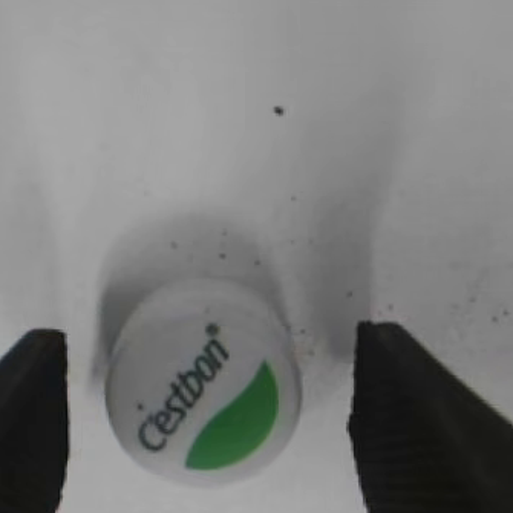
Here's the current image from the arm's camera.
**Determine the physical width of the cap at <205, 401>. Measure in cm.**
About 2.9 cm

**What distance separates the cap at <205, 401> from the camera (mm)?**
About 112 mm

